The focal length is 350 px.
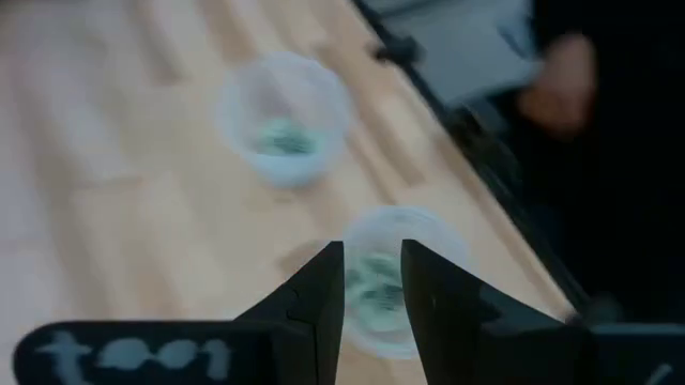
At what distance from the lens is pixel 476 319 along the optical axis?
0.199ft

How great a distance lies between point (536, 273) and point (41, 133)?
0.512 metres

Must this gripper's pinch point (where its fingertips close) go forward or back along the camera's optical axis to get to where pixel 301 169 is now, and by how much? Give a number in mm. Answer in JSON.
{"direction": "forward", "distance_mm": 182}

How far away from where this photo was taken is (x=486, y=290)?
72 mm

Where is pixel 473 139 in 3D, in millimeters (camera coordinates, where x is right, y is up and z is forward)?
(132, 58, 357)

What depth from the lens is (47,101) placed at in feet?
1.147

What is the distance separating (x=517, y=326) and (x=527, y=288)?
32.9 centimetres

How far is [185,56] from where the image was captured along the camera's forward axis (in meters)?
0.389

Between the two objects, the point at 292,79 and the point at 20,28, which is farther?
the point at 20,28

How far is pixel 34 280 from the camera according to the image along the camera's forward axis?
0.290 meters

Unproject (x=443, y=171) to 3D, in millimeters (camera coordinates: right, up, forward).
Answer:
(106, 26, 375)

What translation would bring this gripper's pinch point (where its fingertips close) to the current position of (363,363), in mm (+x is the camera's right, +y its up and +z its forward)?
(5, -125, 189)

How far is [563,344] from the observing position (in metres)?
0.040

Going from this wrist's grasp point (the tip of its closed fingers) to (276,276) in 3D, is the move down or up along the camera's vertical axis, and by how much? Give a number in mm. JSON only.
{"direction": "down", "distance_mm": 54}

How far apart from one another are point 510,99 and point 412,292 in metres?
0.384

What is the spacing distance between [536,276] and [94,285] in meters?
0.411

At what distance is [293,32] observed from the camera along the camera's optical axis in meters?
0.420

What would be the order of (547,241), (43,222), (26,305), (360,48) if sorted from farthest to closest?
(360,48) → (547,241) → (43,222) → (26,305)

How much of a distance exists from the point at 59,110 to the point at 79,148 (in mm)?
51

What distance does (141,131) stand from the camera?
1.148ft

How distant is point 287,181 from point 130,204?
0.148m

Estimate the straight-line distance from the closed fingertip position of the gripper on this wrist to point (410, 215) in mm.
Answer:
156

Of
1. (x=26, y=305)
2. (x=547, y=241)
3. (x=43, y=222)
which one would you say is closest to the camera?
(x=26, y=305)

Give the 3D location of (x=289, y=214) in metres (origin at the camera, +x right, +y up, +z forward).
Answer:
(-0.054, -0.018, 0.338)

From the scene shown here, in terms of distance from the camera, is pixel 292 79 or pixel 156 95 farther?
pixel 156 95

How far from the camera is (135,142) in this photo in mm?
345

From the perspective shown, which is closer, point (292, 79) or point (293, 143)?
point (292, 79)
